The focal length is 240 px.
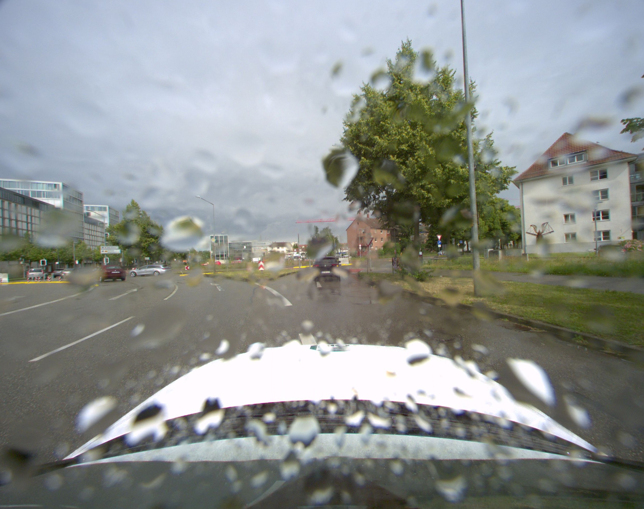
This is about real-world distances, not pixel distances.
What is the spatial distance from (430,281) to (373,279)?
306cm

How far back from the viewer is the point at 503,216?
233ft

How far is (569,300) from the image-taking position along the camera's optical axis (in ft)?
20.7

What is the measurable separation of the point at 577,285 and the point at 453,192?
17.6ft

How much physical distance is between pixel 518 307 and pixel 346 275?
30.5ft

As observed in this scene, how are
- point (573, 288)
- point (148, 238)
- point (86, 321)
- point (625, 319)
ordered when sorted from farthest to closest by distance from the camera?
point (148, 238) > point (573, 288) > point (86, 321) > point (625, 319)

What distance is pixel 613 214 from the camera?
3133cm

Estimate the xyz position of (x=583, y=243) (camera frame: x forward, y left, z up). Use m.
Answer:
(33.31, -35.51, 1.32)

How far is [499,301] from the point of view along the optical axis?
21.5 ft

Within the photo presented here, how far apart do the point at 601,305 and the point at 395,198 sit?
8.69 meters

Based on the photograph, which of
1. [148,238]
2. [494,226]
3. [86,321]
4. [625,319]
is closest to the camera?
[625,319]

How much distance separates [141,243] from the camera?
47615 millimetres

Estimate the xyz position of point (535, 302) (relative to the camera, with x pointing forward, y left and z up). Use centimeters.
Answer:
(630, -545, -127)

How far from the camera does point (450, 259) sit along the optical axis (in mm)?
22167

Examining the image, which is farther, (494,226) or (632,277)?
(494,226)

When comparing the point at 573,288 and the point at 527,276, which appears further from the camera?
the point at 527,276

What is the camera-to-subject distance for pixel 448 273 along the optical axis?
50.6 ft

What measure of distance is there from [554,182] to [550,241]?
8.41 metres

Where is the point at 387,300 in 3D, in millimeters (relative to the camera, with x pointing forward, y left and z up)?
(7934, -2016, -1545)

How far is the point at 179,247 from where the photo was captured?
259 ft

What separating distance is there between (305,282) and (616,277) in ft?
45.3

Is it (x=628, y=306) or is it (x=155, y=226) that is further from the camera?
(x=155, y=226)

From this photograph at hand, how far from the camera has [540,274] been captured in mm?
12313
